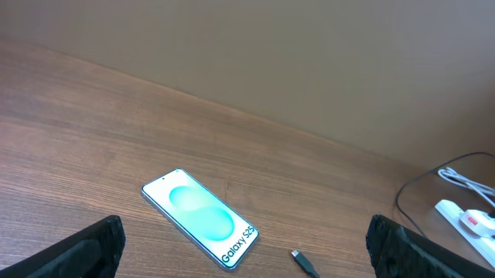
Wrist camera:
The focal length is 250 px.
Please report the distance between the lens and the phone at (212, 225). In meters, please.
about 0.304 m
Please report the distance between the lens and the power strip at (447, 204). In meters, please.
about 0.571 m
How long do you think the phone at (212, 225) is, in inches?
about 5.8 in
